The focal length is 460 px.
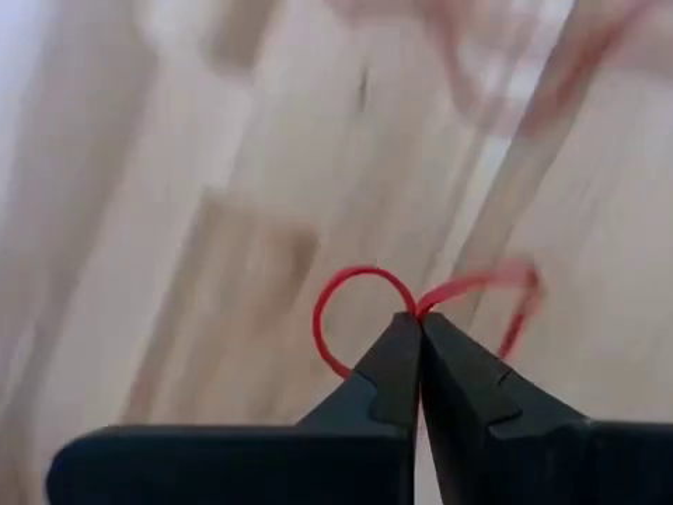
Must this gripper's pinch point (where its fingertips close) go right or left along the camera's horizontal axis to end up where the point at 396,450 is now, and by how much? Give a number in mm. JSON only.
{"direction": "left", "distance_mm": 16}

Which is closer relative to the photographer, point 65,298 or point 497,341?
point 497,341

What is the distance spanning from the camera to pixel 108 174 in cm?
16.5

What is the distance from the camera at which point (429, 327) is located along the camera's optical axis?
0.093m

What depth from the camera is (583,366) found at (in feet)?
0.452

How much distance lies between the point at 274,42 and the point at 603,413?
161 mm

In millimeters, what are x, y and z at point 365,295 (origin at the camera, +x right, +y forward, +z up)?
(10, 150, -14)

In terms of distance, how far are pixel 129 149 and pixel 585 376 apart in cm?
17.0

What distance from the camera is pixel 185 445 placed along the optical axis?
36 mm

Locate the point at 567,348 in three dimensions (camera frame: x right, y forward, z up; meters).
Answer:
(0.074, 0.139, -0.031)

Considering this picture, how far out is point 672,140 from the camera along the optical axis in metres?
0.129

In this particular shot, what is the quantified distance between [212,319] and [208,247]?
0.081 feet

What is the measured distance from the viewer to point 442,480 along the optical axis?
0.263 feet

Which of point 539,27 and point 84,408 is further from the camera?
point 84,408

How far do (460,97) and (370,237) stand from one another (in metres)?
0.053

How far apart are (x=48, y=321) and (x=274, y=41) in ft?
0.418

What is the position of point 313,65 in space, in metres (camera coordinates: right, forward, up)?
(-0.007, 0.149, 0.061)

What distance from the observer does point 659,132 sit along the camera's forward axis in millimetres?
129

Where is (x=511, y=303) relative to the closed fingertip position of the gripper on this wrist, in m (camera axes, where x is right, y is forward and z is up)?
(0.035, 0.033, 0.004)

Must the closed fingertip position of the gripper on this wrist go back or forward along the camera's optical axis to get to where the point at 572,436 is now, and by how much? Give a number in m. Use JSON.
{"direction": "back", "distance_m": 0.071}

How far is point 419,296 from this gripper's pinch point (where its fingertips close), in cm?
4.0

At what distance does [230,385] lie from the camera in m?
0.161

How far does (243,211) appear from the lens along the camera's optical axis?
0.513ft

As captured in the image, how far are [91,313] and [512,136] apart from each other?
6.15 inches
